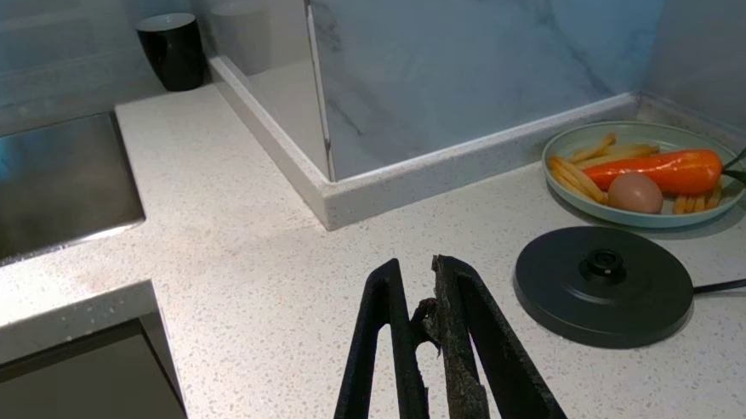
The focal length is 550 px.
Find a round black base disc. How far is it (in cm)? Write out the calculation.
Position in the image: (605, 286)
Edges: (514, 276), (692, 298)
Apparent size = √((692 - 514)² + (298 - 276)²) = 179 px
Actual size ≈ 13.3 cm
Depth = focal length × actual size / apparent size = 550 × 13.3 / 179 = 40.9 cm
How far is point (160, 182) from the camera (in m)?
0.64
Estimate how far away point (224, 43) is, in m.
0.76
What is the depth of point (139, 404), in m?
0.59
